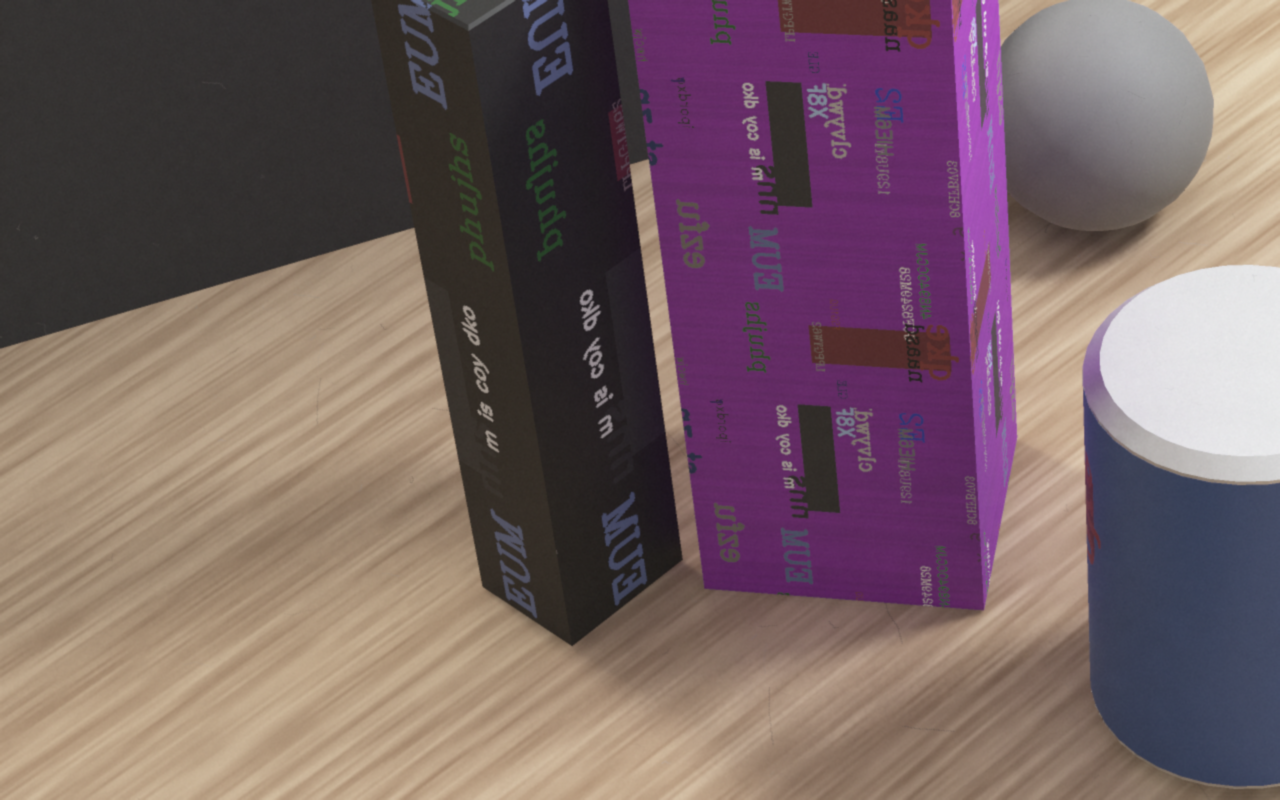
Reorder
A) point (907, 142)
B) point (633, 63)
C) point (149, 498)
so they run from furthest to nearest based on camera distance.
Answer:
point (633, 63) → point (149, 498) → point (907, 142)

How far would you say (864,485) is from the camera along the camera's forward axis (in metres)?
0.870

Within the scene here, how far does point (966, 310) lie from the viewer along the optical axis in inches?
32.44

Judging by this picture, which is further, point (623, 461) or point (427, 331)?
point (427, 331)

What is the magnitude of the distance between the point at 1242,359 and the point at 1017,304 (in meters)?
0.194

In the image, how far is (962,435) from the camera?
85.2 centimetres

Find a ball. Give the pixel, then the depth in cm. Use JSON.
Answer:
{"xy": [1102, 113], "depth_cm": 95.5}

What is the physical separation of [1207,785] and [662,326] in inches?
9.14

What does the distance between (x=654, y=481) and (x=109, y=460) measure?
17.2 centimetres

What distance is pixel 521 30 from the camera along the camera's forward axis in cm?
78.0

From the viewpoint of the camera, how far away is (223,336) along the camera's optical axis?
100.7cm

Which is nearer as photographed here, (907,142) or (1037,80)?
(907,142)

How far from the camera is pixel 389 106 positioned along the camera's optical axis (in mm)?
1005

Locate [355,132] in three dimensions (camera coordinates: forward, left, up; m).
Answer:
(1.007, 0.083, 0.078)

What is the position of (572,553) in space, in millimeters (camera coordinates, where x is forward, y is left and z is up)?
(880, 17, -39)

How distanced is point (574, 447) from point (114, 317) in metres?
0.213

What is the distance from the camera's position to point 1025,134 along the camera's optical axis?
0.964 metres

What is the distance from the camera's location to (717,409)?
0.863 metres
